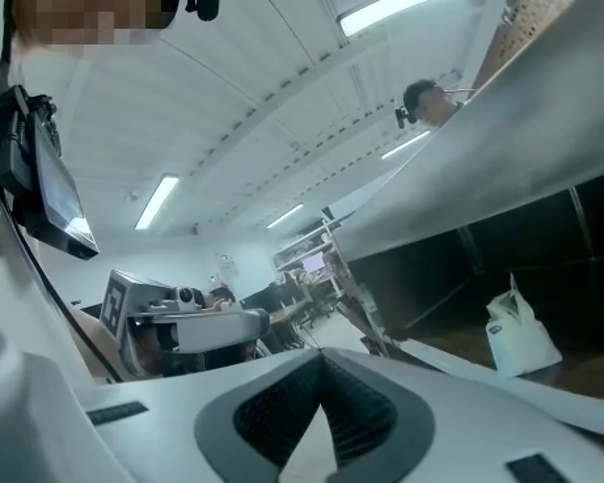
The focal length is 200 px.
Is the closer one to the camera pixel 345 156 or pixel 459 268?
pixel 459 268

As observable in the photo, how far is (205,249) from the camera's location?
12.440 ft

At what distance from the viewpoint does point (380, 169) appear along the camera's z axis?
3.838 m

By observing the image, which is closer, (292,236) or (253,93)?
(253,93)

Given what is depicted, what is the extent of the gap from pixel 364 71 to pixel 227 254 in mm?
3869

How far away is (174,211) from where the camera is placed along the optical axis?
2863 mm

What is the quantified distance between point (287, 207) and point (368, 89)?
2.929 meters

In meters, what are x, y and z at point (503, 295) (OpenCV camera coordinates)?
(0.332, 0.088, 0.224)

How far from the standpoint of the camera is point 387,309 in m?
0.452

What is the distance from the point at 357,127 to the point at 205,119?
218.5 cm

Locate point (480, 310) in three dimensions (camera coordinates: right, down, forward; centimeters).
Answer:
(39.3, 15.4, 32.3)

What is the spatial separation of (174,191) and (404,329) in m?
3.297

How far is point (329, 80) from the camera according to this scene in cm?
186.7

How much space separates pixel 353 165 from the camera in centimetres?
394.6

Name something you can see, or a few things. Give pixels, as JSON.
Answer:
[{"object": "white bag", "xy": [519, 334]}]

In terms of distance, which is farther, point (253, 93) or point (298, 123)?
point (298, 123)

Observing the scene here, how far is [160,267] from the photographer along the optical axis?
3.083 m

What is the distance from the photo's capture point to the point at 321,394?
94 millimetres
